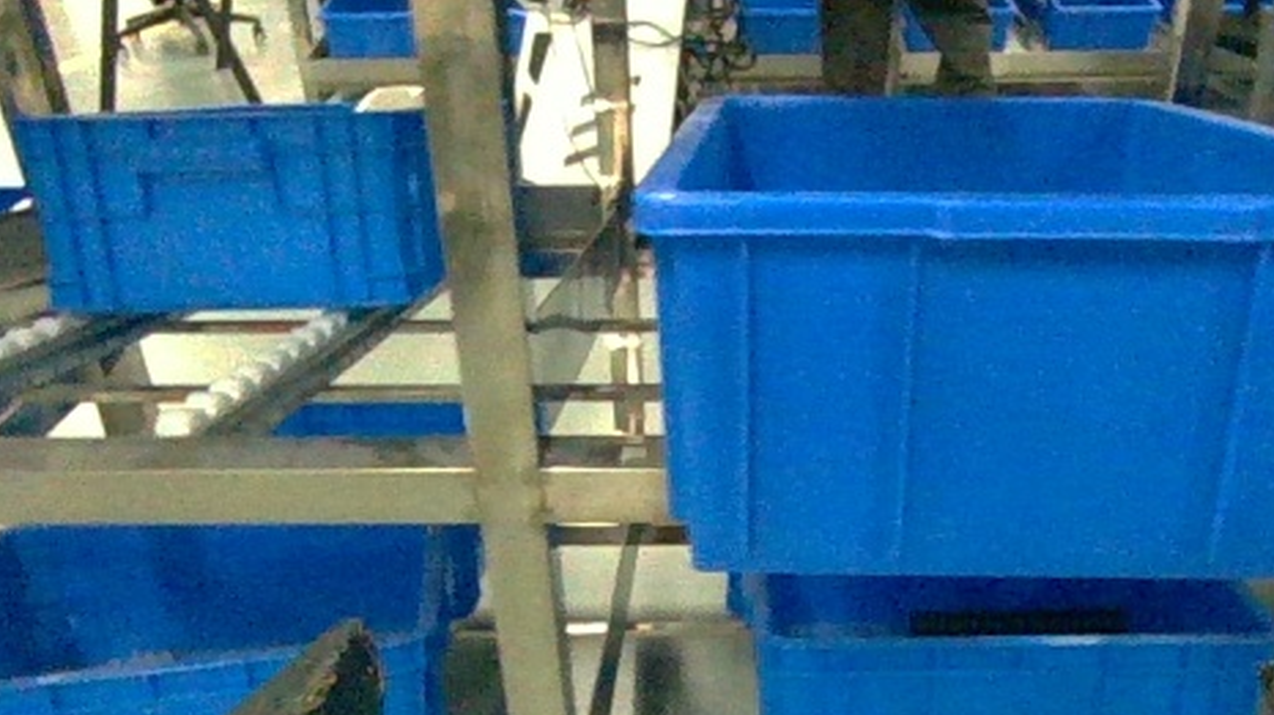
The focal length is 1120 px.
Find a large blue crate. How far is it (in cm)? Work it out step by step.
Position in the image: (226, 206)
Edge pixels: (226, 110), (231, 307)
Apparent span = √((231 − 226)² + (307 − 110)²) = 197 px
Physical span ≈ 16.3 cm
Depth = focal length × physical span / apparent span = 1120 × 16.3 / 197 = 92.7 cm
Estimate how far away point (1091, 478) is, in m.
0.474
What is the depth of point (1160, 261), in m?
0.433
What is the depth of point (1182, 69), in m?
1.215
